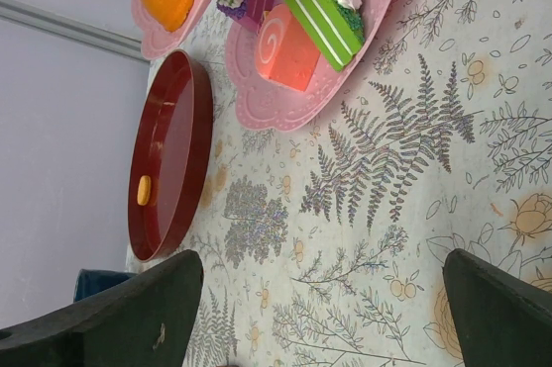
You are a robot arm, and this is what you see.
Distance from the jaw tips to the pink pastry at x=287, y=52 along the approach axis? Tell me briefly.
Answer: Around 213 millimeters to go.
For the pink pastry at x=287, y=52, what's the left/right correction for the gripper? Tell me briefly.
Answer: About 27 millimeters to the left, I think.
